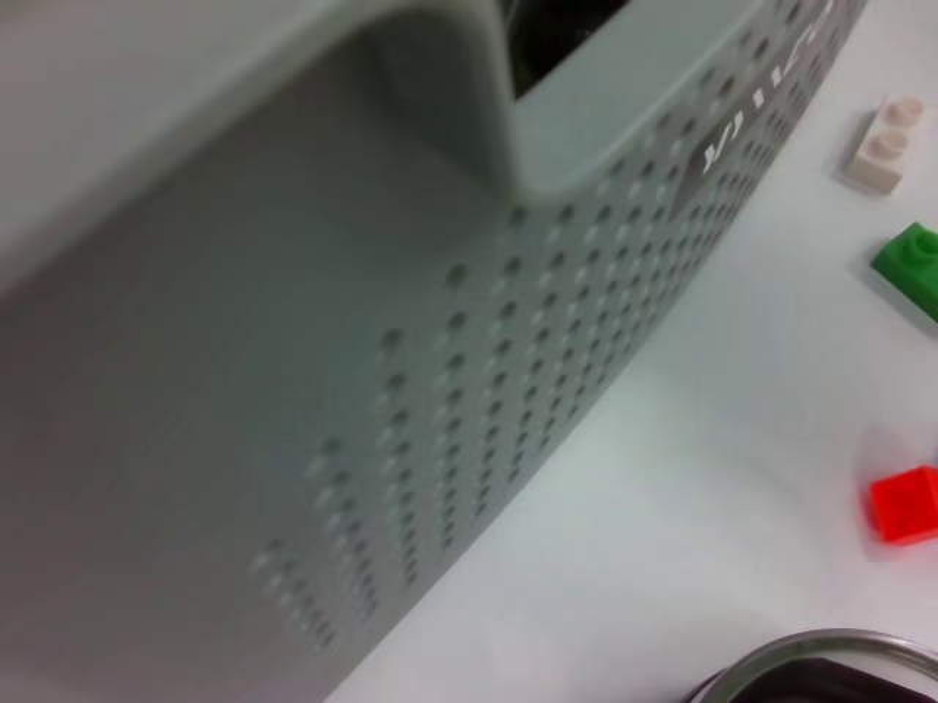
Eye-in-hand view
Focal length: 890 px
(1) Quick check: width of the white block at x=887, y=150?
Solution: around 1.5 cm
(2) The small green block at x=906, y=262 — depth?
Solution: around 25.6 cm
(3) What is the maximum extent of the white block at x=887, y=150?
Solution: around 3.3 cm
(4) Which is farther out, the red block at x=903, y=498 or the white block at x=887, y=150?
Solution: the white block
